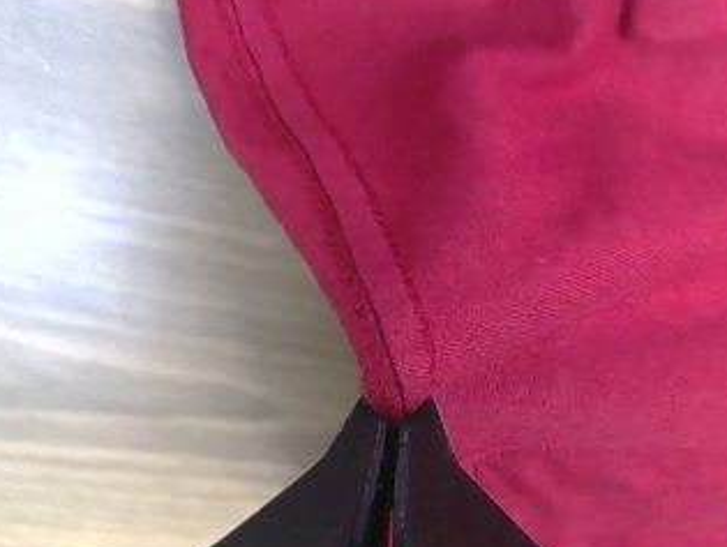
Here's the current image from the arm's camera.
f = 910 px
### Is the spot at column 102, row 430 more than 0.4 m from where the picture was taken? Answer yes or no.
no

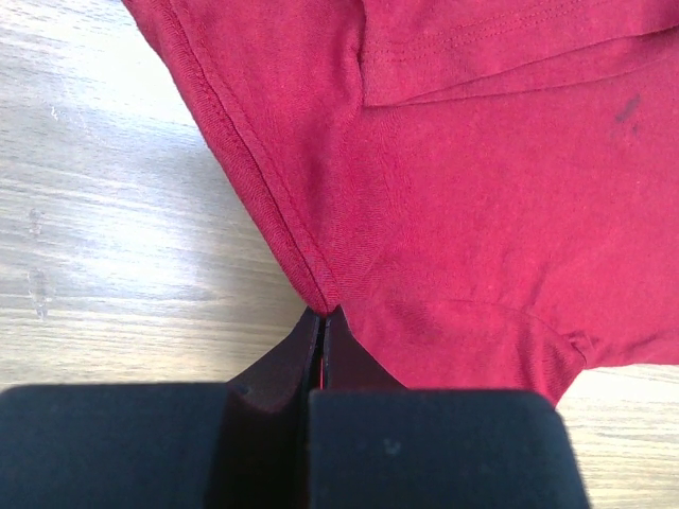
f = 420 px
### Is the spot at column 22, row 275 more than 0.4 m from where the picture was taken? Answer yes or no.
no

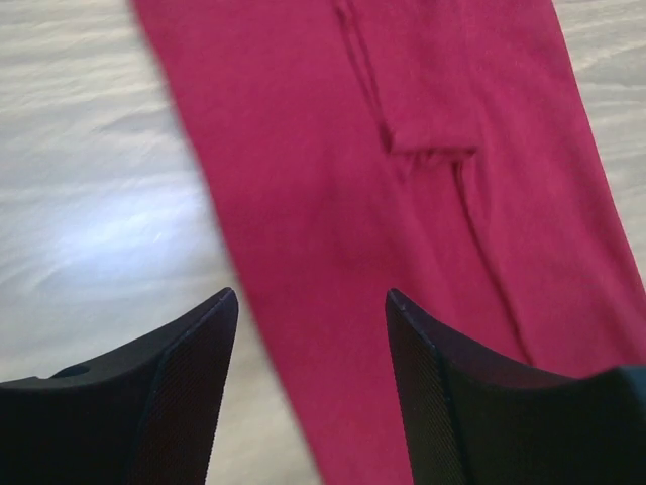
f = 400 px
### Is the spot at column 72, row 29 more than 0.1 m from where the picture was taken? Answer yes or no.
yes

